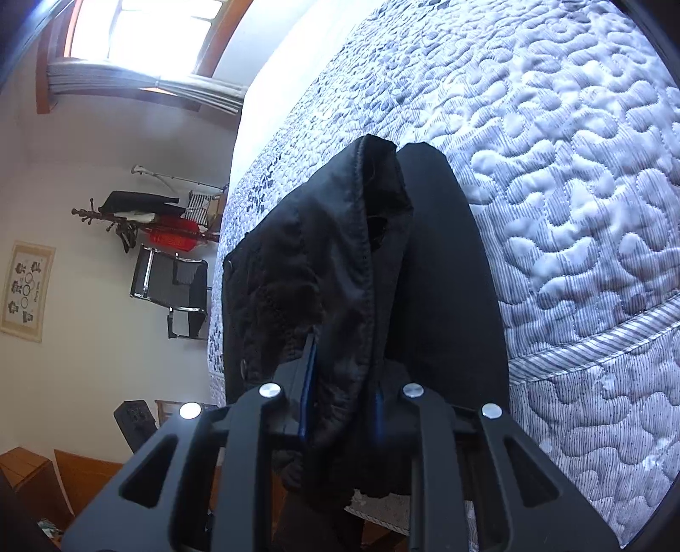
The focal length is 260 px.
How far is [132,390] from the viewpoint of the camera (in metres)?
1.60

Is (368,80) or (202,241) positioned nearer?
(368,80)

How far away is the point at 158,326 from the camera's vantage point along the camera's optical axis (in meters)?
1.95

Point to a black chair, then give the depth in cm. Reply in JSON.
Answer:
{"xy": [174, 293], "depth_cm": 183.3}

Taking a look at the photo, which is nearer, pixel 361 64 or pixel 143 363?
pixel 361 64

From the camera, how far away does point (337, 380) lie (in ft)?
0.30

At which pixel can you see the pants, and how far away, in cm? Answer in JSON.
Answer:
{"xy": [353, 263], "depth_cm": 9.9}

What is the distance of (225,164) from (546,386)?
3.11 meters

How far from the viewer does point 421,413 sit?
0.217 feet

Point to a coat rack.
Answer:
(95, 214)

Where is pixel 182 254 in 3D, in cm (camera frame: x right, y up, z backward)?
(-156.7, 25.4, -220.4)

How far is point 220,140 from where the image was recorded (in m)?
2.18

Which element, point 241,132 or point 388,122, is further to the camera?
point 241,132

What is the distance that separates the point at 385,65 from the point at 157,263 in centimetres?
198.9

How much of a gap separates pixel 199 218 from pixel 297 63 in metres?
2.10

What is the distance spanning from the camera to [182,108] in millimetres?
1693

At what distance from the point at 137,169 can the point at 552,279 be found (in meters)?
3.30

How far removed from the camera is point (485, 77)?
0.15 m

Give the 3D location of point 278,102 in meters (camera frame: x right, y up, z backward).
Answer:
(-0.218, 0.604, -0.719)

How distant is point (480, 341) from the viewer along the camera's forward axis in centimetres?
12.1
